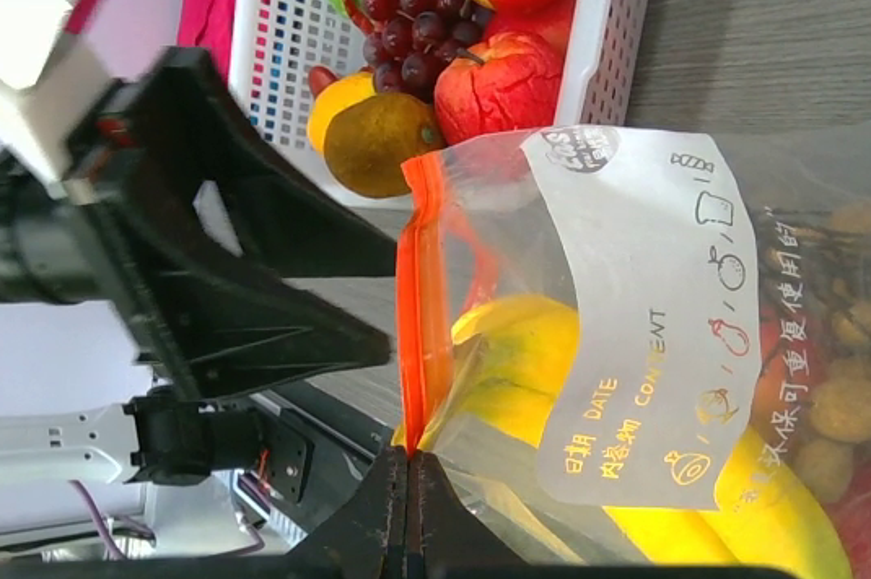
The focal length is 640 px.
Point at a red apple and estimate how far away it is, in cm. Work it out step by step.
Pixel: (502, 88)
Opposite edges: (434, 97), (562, 72)
Span in pixels = √((562 - 434)² + (97 - 72)²) = 130 px
Real span ≈ 6.2 cm
Depth = focal length · real span / span in pixels = 640 · 6.2 / 130 = 30.5 cm
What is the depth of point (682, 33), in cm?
35.4
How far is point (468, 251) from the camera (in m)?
0.166
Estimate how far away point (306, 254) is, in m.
0.296
